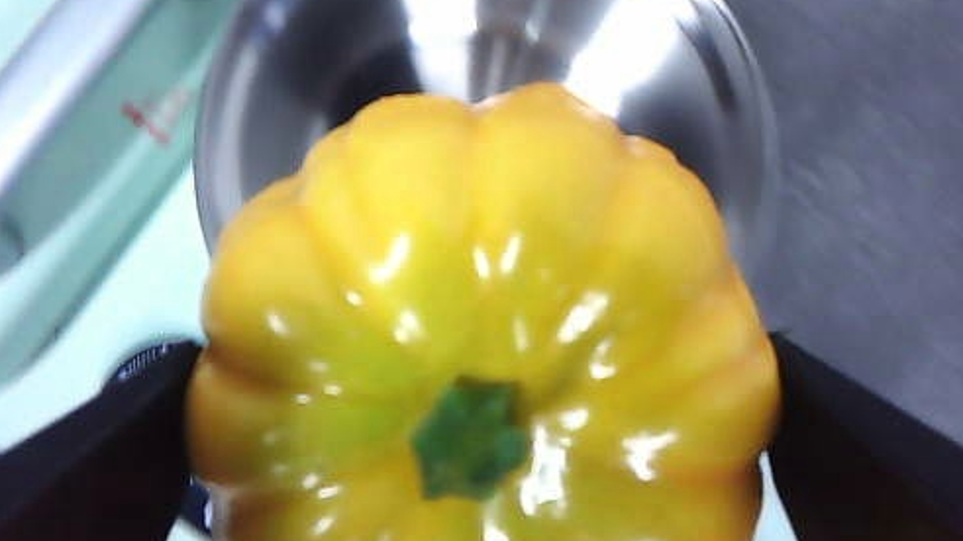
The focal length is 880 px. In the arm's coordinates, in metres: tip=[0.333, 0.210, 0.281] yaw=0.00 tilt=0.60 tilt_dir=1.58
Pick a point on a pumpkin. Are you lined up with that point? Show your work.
Pumpkin: at (483, 445)
Going straight down, the gripper lands at: (485, 367)
Error right in the image: about -0.001 m
Error up in the image: about -0.008 m
Image right, in the arm's axes = (cos(yaw), sin(yaw)) = (cos(0.00), sin(0.00)) = (1.000, 0.000)
Image up, in the arm's axes = (-sin(yaw), cos(yaw)) = (0.000, 1.000)
Move = error right * image right + error up * image up = -0.001 * (1.000, 0.000) + (-0.008) * (0.000, 1.000) = (-0.001, -0.008) m
Goal = tip + move = (0.333, 0.210) + (-0.001, -0.008) = (0.332, 0.202) m
Distance to move = sqrt((-0.001)^2 + (-0.008)^2) = 0.008 m
Lined up (within 0.02 m)? 0.008 < 0.02, so yes
